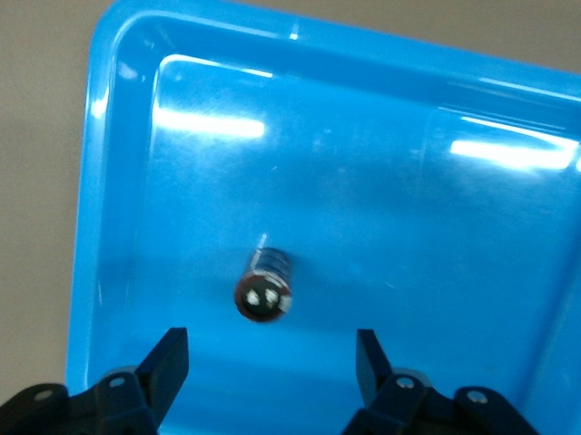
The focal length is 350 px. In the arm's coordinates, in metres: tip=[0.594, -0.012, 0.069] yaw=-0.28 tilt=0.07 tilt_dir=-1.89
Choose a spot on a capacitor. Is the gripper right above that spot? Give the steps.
Capacitor: at (263, 298)
Going straight down, the gripper lands at: (274, 327)
Offset right in the picture ~ -0.005 m
Offset up in the picture ~ 0.017 m
Picture right, in the arm's axes = (cos(yaw), sin(yaw)) = (cos(-0.28), sin(-0.28)) = (0.961, -0.276)
Picture up, in the arm's axes = (-sin(yaw), cos(yaw)) = (0.276, 0.961)
Move = offset right * picture right + offset up * picture up = -0.005 * (0.961, -0.276) + 0.017 * (0.276, 0.961) = (0.000, 0.018) m
Goal = tip + move = (0.594, -0.012) + (0.000, 0.018) = (0.594, 0.006) m
Length of the move = sqrt(0.000**2 + 0.018**2) = 0.018 m
Lined up (within 0.02 m)? 0.018 < 0.02, so yes
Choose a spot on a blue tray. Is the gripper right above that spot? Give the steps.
Blue tray: at (410, 168)
Going straight down, the gripper lands at: (274, 327)
Offset right in the picture ~ 0.085 m
Offset up in the picture ~ 0.085 m
Picture right, in the arm's axes = (cos(yaw), sin(yaw)) = (cos(-0.28), sin(-0.28)) = (0.961, -0.276)
Picture up, in the arm's axes = (-sin(yaw), cos(yaw)) = (0.276, 0.961)
Move = offset right * picture right + offset up * picture up = 0.085 * (0.961, -0.276) + 0.085 * (0.276, 0.961) = (0.105, 0.058) m
Goal = tip + move = (0.594, -0.012) + (0.105, 0.058) = (0.699, 0.046) m
Length of the move = sqrt(0.105**2 + 0.058**2) = 0.120 m
Lined up (within 0.02 m)? 0.120 >= 0.02, so no
